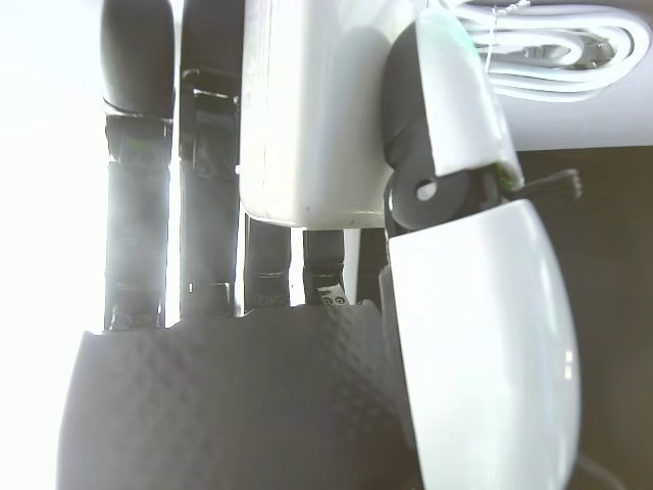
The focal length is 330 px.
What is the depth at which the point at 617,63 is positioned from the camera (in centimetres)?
20.1
